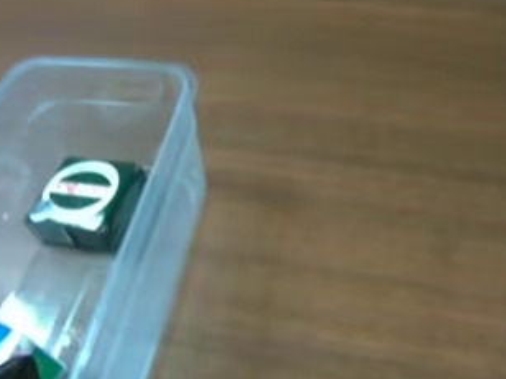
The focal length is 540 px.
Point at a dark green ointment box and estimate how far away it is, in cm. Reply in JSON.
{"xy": [78, 219], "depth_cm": 36.2}
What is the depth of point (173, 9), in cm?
57.7
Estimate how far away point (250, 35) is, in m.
0.541
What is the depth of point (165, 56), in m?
0.525
